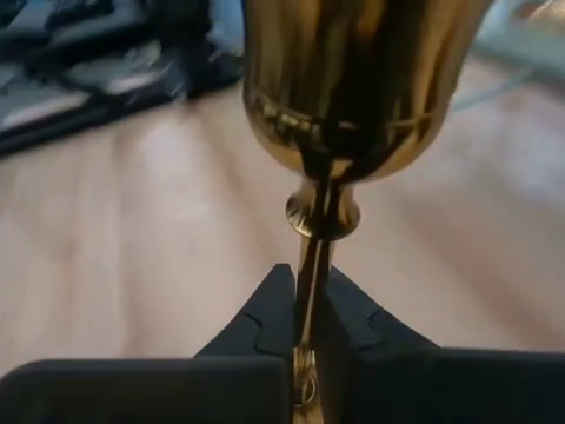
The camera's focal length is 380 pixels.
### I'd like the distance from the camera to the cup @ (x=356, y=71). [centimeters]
6.0 centimeters

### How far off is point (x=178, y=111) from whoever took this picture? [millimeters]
567 millimeters

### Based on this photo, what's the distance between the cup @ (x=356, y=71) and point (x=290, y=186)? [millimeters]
335 millimeters

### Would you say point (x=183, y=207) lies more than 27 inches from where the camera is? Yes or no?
no

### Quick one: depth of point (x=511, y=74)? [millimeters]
496 millimeters

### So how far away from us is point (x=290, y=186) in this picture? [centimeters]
39.5 centimeters

